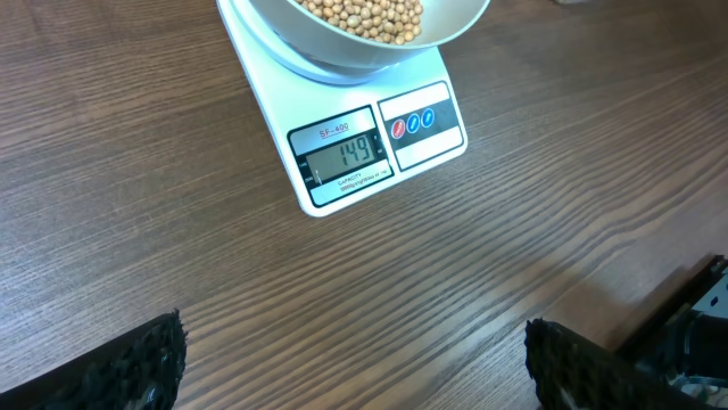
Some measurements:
Q: Looking at this photo, what's the depth of the scale at pixel (x=364, y=137)? Reply in plain English.
A: Estimated at 26.7 cm.
